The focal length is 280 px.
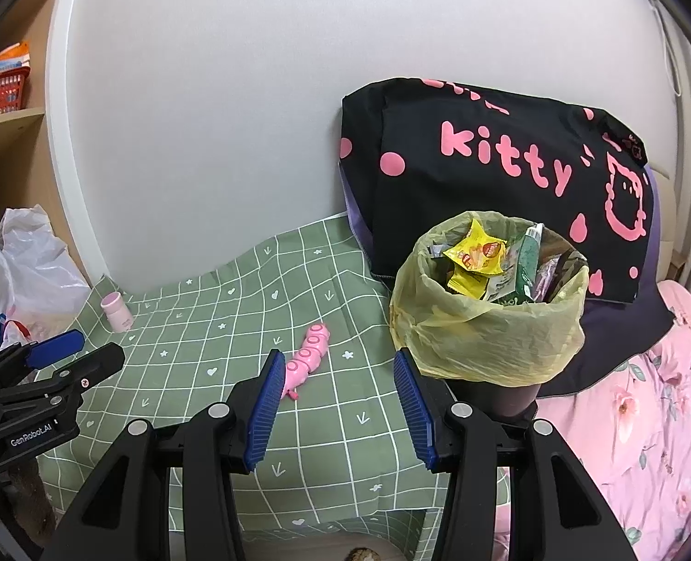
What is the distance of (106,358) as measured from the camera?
4.69 inches

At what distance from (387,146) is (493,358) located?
305 millimetres

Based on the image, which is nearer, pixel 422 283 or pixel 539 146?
pixel 422 283

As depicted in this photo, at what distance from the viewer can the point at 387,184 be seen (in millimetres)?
383

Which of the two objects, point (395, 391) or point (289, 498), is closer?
point (289, 498)

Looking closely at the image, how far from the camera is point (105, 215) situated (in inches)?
16.24

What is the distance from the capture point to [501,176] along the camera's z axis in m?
0.371

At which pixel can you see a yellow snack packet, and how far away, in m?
(474,257), 0.315 m

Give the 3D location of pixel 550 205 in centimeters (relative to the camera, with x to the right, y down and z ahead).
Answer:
(36.0, -13.2, 39.1)

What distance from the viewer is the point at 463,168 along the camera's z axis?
1.218ft

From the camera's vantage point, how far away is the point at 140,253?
470 millimetres

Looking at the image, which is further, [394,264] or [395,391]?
[394,264]

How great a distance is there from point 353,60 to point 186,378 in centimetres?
56.0

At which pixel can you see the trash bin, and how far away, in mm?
[488, 314], 222 mm

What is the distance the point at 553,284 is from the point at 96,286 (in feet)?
2.457

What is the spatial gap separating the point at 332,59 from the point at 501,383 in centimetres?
52.5

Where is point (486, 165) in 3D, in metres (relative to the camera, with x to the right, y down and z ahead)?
(0.215, -0.175, 0.369)

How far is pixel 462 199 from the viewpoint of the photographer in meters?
0.379

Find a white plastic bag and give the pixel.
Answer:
(20, 270)

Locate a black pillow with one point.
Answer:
[499, 159]

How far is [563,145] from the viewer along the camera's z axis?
0.375 metres
